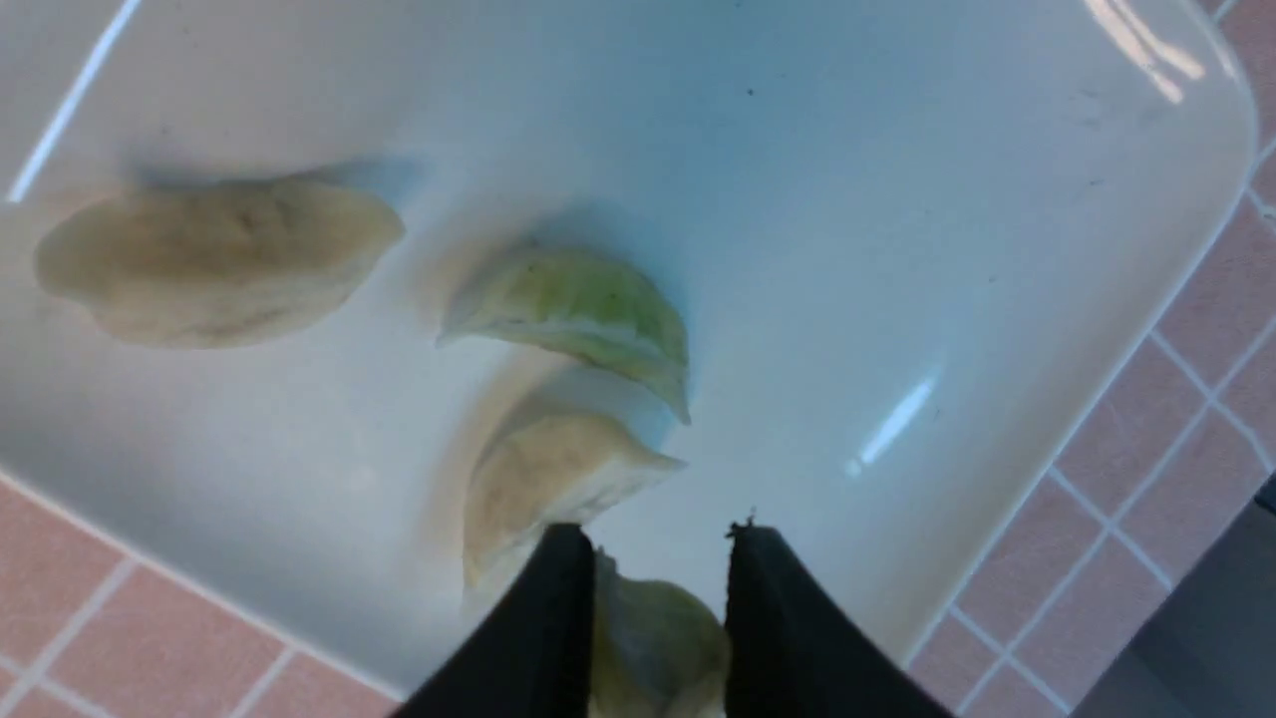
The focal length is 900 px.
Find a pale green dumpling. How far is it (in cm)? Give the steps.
Location: (564, 300)
Edges: (475, 282), (687, 354)
Span in the image = √((687 - 475)² + (354 - 282)²) = 224 px
Actual span ≈ 4.8 cm
Depth = focal length × actual span / span in the image = 900 × 4.8 / 224 = 19.3 cm
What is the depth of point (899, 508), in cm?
22.7
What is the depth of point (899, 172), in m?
0.213
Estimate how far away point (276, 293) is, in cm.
16.6
